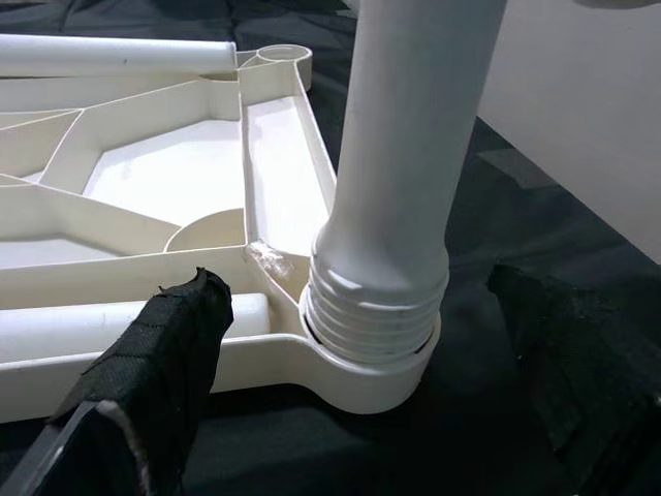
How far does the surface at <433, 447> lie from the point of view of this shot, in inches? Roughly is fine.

I'd estimate 6 in.

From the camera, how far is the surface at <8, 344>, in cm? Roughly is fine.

Estimated at 15 cm.

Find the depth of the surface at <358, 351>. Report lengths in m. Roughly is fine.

About 0.14 m.

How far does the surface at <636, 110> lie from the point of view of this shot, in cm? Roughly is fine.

Maybe 38 cm.

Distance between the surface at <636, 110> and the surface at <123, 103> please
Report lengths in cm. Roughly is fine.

It's about 44 cm.

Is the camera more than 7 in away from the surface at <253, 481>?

No.

